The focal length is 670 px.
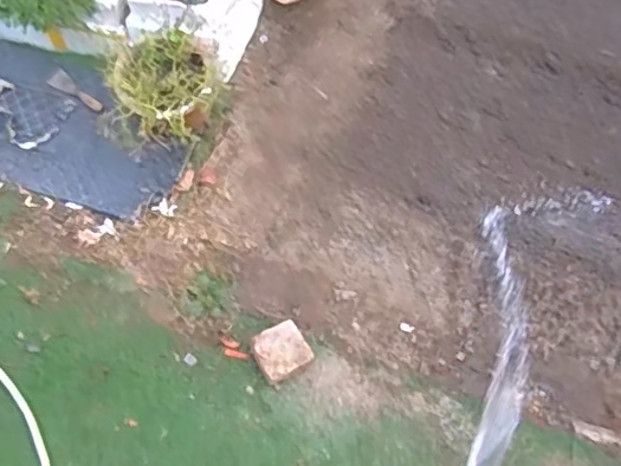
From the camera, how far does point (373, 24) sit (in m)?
2.22

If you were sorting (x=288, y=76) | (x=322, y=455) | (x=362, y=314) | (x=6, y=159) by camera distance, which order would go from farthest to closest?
(x=288, y=76) > (x=6, y=159) > (x=362, y=314) > (x=322, y=455)

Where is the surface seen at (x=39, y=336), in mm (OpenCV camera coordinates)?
(-632, 242, 1569)

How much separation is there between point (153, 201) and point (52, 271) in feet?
0.99

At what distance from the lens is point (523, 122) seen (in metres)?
2.04

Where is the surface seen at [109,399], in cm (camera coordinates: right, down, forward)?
(-44.6, 36.9, 149.0)

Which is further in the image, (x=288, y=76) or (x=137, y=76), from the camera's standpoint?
(x=288, y=76)

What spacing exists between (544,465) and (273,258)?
787mm

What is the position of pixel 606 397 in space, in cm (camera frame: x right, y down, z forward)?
(69.8, 38.9, 156.2)

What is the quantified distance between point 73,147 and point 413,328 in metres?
1.03

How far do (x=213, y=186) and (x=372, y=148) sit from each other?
0.47 meters

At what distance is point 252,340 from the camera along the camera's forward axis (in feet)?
5.07

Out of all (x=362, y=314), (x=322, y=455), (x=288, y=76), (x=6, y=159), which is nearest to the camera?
(x=322, y=455)

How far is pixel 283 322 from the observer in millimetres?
1583

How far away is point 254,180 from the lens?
179.6 centimetres

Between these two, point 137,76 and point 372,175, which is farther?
point 372,175

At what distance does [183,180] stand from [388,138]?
596 millimetres

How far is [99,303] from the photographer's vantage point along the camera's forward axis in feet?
5.34

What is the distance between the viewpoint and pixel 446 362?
5.250 feet

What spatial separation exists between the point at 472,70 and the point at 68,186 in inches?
50.46

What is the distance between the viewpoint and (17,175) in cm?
182.3

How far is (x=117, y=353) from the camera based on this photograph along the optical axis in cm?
155.9

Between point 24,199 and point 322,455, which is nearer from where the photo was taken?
point 322,455
